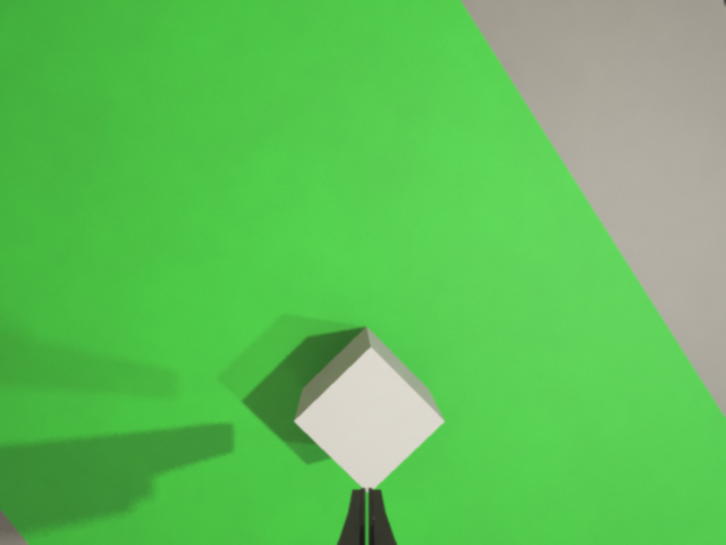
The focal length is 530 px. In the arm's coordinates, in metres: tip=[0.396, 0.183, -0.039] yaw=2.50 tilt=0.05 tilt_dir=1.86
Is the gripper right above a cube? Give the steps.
Cube: pixel (368, 410)
Where the gripper would land: (362, 442)
Offset right in the picture ≈ 0.002 m
Offset up in the picture ≈ 0.012 m
Picture right, in the arm's axes = (cos(yaw), sin(yaw)) = (cos(2.50), sin(2.50)) = (-0.801, 0.598)
Picture up, in the arm's axes = (-sin(yaw), cos(yaw)) = (-0.598, -0.801)
Move = offset right · picture right + offset up · picture up = 0.002 · (-0.801, 0.598) + 0.012 · (-0.598, -0.801) = (-0.009, -0.008) m
Goal = tip + move = (0.396, 0.183) + (-0.009, -0.008) = (0.387, 0.175) m
Distance to move = √((-0.009)² + (-0.008)²) = 0.012 m
Lined up (within 0.02 m)? 0.012 < 0.02, so yes
